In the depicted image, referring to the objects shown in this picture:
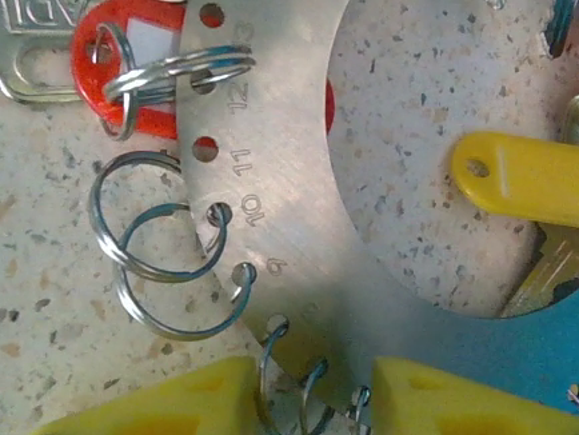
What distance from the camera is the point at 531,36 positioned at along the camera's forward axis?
132mm

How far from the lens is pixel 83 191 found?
0.279 feet

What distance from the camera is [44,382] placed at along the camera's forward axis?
8.4cm

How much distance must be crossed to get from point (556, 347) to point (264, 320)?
0.070m

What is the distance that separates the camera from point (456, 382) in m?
0.079

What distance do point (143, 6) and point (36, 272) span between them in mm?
47

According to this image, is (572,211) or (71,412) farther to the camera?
(572,211)

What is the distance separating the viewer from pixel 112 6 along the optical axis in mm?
84

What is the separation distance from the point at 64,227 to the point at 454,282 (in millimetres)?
84

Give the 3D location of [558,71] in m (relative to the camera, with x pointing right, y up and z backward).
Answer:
(0.074, 0.040, -0.138)

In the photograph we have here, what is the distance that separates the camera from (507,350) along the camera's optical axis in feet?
0.371

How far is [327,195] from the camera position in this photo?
99mm

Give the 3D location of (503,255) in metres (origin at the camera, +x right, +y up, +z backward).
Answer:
(0.053, -0.009, -0.129)

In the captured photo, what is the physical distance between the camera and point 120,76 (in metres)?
0.082

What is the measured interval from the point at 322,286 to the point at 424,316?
0.95 inches

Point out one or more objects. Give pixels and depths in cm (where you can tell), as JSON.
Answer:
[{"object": "red tag", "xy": [155, 40], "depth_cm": 8.8}, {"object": "bare silver key", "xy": [31, 22], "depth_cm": 8.0}, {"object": "keyring", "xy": [279, 168]}]

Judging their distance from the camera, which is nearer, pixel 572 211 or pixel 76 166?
pixel 76 166
